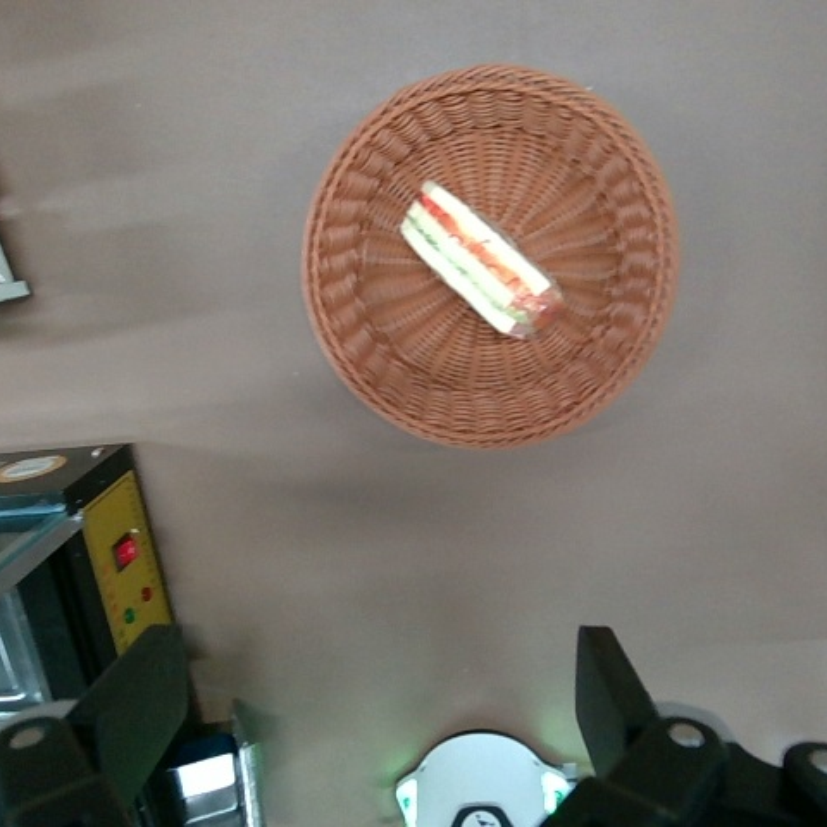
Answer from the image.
**Which is at less depth: the black sealing machine or the round reddish-brown wicker basket? Tell me briefly.**
Looks like the black sealing machine.

**Can you estimate how wide the round reddish-brown wicker basket actually is, in centimeters? Tell me briefly.**
29.0 cm, roughly.

**What width must the gripper clear to close on the sandwich, in centimeters? Tell me briefly.**
About 5.1 cm across.

